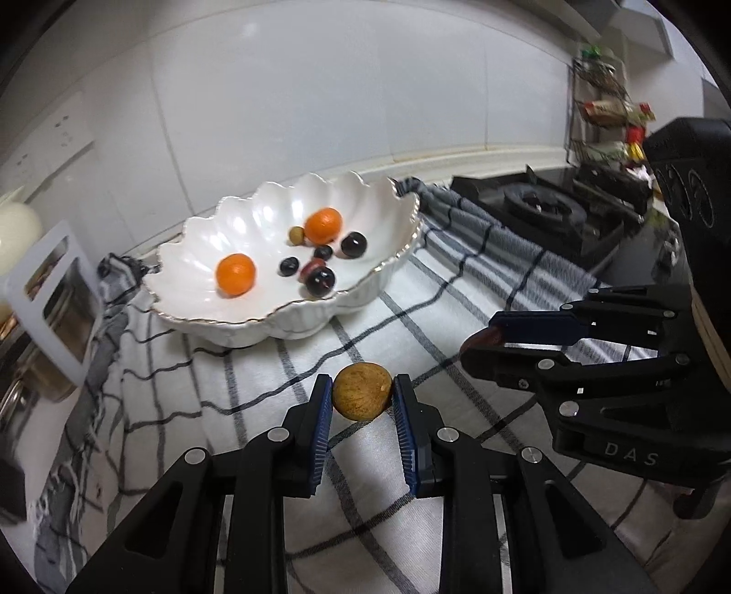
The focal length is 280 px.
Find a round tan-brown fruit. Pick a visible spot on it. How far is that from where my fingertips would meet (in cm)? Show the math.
Where the fingertips would meet: pixel (361, 383), depth: about 13.1 cm
Round tan-brown fruit: pixel (362, 397), depth: about 10.8 cm
Forward = object depth - fingertip depth = 10.8 - 13.1 = -2.3 cm
Right of the fingertips: about 0.0 cm
Down from the fingertips: about 0.0 cm
Distance = sqrt(forward^2 + right^2 + down^2) = sqrt((-2.3)^2 + 0.0^2 + 0.0^2) = 2.3 cm
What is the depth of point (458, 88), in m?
0.39
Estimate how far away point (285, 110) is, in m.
0.31
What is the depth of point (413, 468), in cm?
7.0
